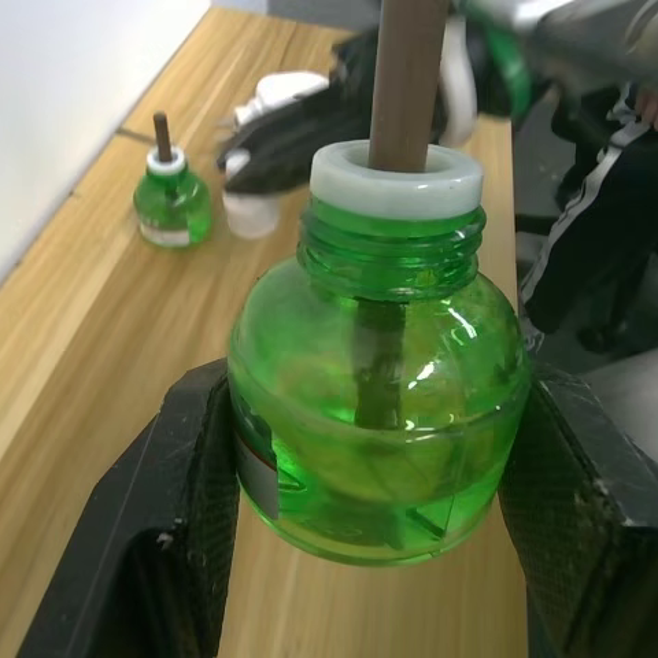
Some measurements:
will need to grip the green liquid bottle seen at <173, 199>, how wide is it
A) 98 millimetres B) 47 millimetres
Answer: B) 47 millimetres
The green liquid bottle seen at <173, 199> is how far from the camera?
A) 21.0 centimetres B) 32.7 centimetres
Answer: B) 32.7 centimetres
